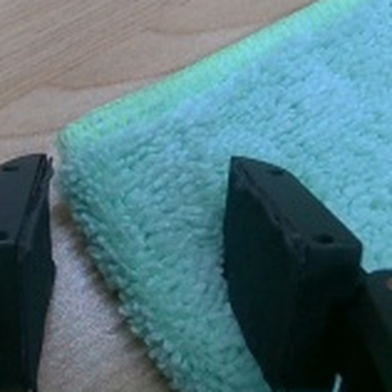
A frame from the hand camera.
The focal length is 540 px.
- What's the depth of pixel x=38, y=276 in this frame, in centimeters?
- About 8.2 cm.
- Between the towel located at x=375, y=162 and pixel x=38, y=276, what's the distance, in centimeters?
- About 7.1 cm.
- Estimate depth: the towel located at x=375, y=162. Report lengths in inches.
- About 4.5 in.
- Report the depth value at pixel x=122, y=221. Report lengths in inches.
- About 3.8 in.
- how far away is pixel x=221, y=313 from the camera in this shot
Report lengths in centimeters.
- About 9.6 cm.
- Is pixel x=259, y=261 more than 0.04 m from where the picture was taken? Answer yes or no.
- Yes.
